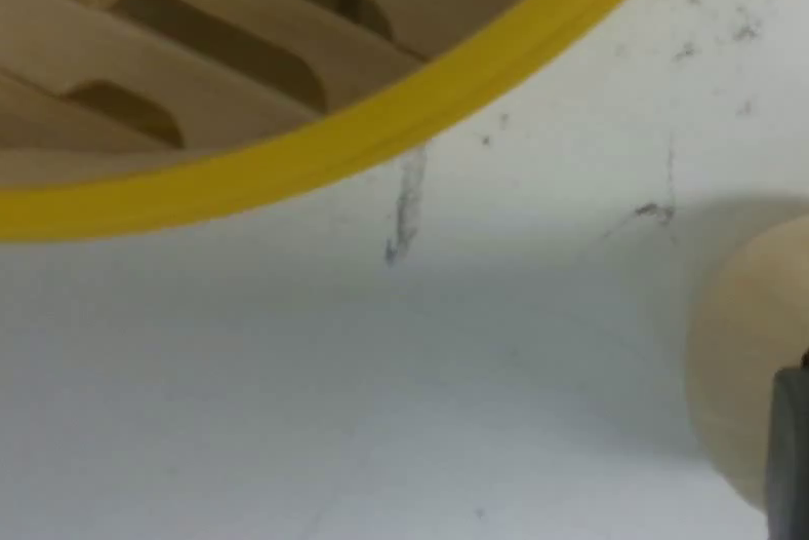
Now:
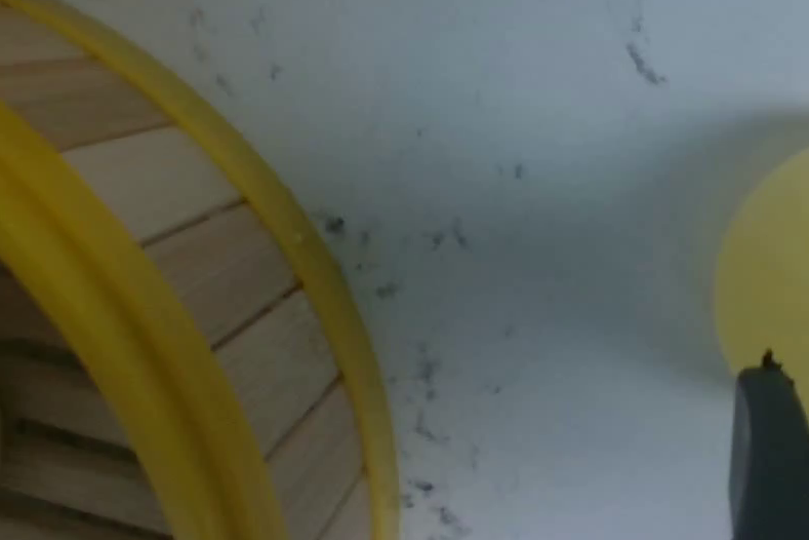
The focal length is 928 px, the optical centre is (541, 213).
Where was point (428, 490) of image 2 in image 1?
out of view
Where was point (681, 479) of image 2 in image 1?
out of view
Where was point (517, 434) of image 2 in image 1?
out of view
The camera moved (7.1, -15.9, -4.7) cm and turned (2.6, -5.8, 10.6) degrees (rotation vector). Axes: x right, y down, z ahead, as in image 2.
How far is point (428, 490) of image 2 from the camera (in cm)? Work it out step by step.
Same point in image 1: out of view, so can't triangulate
Depth by eye: about 19.3 cm
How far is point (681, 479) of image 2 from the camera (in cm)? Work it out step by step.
Same point in image 1: out of view, so can't triangulate
Depth by eye: about 18.6 cm
